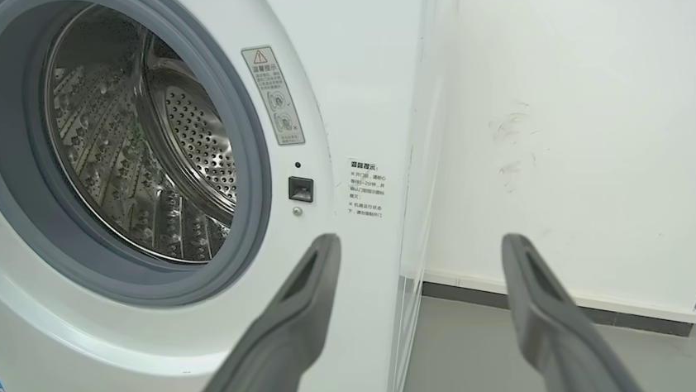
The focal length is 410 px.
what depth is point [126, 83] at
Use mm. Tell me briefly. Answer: Around 785 mm.
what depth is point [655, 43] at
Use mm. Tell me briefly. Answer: Around 747 mm.
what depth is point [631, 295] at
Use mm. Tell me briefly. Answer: Around 903 mm.
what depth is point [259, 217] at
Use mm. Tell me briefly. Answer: Around 412 mm.
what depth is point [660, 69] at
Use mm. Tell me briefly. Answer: Around 757 mm.
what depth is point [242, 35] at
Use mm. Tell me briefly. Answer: Around 357 mm.
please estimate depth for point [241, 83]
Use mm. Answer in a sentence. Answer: The depth is 373 mm.
